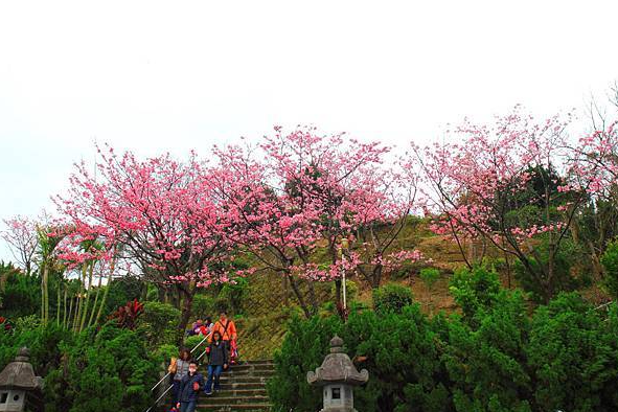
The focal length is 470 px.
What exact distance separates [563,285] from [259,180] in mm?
10013

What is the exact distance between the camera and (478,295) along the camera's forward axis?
9184 mm

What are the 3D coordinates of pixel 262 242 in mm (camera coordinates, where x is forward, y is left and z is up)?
(13051, 1269, -996)

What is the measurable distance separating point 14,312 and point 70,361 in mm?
11346

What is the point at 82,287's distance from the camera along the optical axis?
14586mm

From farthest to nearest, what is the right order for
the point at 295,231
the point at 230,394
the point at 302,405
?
the point at 295,231 → the point at 230,394 → the point at 302,405

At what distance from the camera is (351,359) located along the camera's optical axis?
6900 mm

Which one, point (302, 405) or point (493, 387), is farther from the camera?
point (302, 405)

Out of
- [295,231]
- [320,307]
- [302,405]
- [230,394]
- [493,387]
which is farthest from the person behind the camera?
[320,307]

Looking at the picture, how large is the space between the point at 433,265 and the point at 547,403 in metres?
15.8

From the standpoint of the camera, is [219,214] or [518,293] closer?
[518,293]

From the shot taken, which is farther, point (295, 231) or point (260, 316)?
point (260, 316)

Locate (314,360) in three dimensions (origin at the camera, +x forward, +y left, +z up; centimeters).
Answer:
(691, -8, -225)

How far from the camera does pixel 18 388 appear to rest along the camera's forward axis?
24.3 feet

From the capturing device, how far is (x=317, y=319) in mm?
7574

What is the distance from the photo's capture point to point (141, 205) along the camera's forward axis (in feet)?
43.5

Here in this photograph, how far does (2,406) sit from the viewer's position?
735 centimetres

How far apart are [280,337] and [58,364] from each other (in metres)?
10.1

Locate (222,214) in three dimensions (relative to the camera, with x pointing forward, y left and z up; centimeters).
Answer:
(1388, 255, -26)

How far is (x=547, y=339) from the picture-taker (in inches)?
219

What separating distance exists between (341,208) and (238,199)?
3052 mm

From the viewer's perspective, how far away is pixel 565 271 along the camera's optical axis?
48.4ft

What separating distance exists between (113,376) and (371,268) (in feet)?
49.1
